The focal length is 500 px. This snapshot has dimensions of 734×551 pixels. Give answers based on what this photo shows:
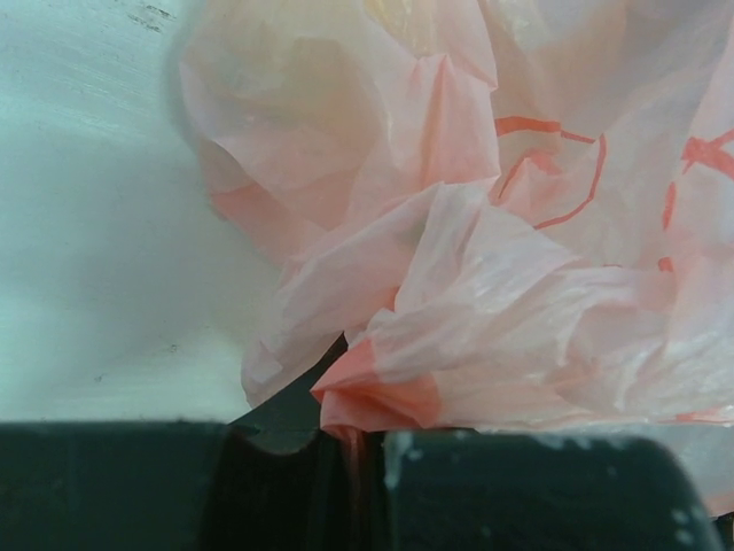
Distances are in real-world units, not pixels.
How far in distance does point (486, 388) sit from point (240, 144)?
10.0 centimetres

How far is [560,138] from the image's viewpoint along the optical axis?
0.622ft

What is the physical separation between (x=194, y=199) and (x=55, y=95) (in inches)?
1.76

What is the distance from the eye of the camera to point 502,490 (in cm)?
3.0

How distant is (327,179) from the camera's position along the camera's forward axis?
5.93 inches

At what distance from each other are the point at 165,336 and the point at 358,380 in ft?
0.35

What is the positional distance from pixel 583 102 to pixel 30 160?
181 millimetres

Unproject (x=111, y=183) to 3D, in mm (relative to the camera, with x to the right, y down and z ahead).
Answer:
(-72, -26, 144)

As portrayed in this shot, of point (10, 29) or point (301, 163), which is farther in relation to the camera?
point (301, 163)

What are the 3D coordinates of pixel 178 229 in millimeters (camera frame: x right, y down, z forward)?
(-60, -15, 160)

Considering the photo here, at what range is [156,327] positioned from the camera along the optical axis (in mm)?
174

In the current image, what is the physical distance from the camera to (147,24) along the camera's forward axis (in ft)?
0.42

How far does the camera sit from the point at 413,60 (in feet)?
0.47

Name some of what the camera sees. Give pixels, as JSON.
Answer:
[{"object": "pink film", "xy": [546, 288]}]

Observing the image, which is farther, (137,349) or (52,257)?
(137,349)

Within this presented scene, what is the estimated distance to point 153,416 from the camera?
0.628 ft

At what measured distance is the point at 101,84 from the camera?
0.13 meters

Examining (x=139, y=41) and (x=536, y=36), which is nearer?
(x=139, y=41)
